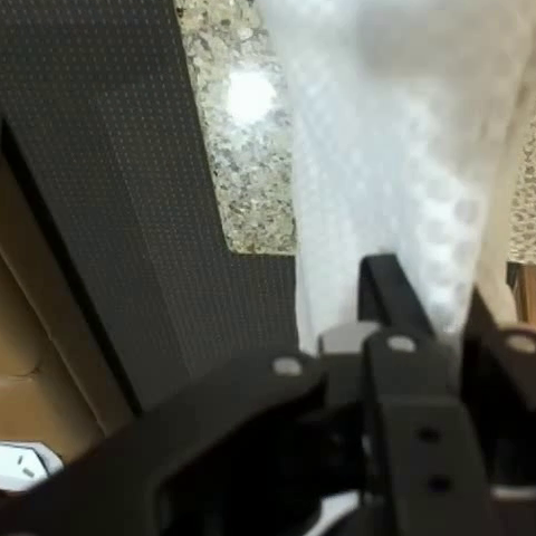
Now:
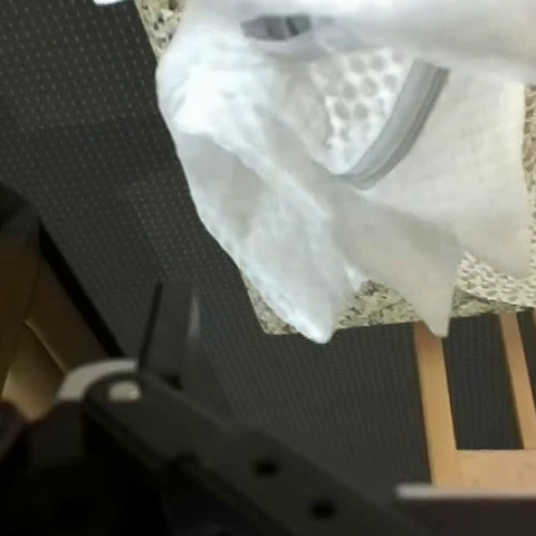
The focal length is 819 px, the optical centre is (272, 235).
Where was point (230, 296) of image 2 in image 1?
[193, 211]
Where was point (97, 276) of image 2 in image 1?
[57, 182]
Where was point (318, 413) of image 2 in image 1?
[259, 346]
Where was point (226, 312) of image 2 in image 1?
[181, 235]
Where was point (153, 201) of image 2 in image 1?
[123, 114]
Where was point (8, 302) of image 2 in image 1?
out of view
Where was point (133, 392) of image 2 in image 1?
on the gripper
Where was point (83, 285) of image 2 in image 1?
[41, 189]
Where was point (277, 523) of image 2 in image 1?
on the gripper
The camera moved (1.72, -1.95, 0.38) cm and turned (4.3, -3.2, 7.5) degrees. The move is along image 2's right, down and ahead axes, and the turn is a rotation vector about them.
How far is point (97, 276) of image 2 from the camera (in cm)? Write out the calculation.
Same point in image 1: (57, 182)
Lens distortion: small
Without the rotation = (57, 182) rotated by (-4.3, 3.2, -7.5) degrees = (104, 269)
Parallax in x = 104 - 97 = 7 px, too small to triangulate
Depth by eye ≈ 227.2 cm
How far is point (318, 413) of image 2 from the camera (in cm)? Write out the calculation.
Same point in image 1: (259, 346)
Lens distortion: small
Without the rotation = (259, 346) rotated by (-4.3, 3.2, -7.5) degrees = (324, 407)
Parallax in x = 324 - 318 = 6 px, too small to triangulate
Depth by eye ≈ 271.4 cm
